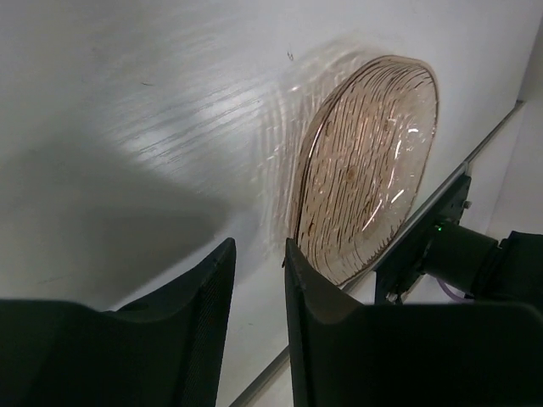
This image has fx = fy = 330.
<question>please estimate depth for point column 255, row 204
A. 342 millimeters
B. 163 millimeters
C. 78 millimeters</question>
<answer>B.</answer>
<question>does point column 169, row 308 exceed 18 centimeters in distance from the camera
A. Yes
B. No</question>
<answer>B.</answer>
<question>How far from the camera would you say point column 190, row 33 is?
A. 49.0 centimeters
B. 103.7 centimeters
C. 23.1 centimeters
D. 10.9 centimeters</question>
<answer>D.</answer>
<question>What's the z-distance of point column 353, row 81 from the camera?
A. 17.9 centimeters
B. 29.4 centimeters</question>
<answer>A.</answer>
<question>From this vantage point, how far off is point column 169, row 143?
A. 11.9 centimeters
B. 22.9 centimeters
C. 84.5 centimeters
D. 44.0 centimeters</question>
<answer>A.</answer>
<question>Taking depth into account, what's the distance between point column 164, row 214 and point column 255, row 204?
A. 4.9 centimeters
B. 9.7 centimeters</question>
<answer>A.</answer>
